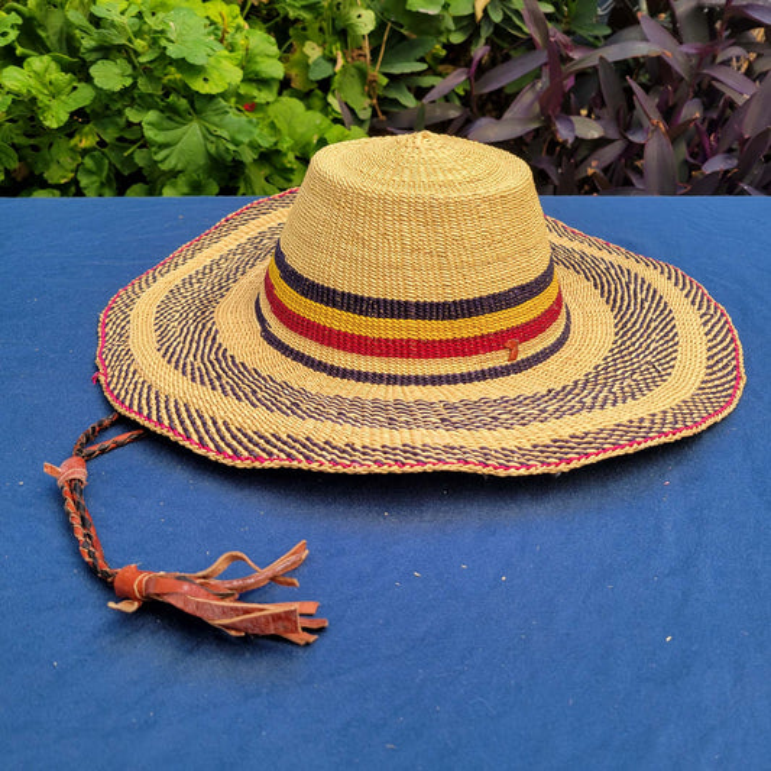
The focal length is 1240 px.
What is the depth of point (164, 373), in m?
0.81
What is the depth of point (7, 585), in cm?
70.9
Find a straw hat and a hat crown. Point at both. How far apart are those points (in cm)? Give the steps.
Straw hat: pixel (414, 327), depth ~ 79.9 cm
Hat crown: pixel (414, 263), depth ~ 78.4 cm
Difference in the image plane ~ 4.0 cm
Depth difference = 79.9 - 78.4 = 1.5 cm
Distance = sqrt(difference in the image plane**2 + depth difference**2) = sqrt(4.0**2 + 1.5**2) = 4.3 cm
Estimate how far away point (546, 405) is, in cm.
78.7
